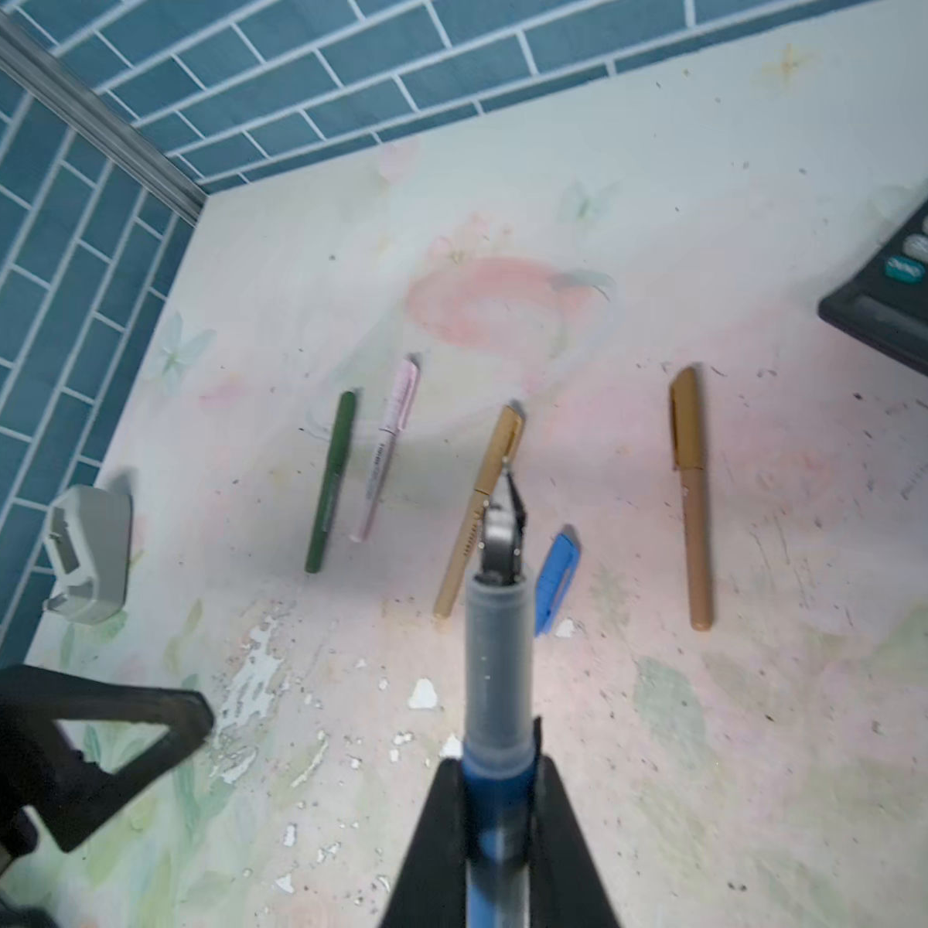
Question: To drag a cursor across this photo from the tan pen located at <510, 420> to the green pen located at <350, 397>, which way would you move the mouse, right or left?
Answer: left

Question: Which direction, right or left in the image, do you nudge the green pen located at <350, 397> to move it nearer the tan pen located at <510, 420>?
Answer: right

